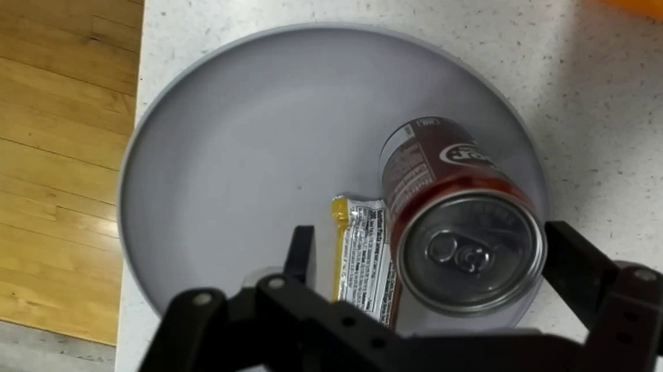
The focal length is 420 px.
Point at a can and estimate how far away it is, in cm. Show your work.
Position in the image: (467, 235)
Edge pixels: (390, 240), (519, 189)
Size in pixels = √((519 - 390)² + (240 - 189)²) = 139 px
Physical size ≈ 4.9 cm
Distance = focal length · physical size / size in pixels = 420 · 4.9 / 139 = 14.8 cm
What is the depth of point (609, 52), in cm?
22.1
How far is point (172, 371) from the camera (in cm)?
8.2
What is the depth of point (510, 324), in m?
0.281
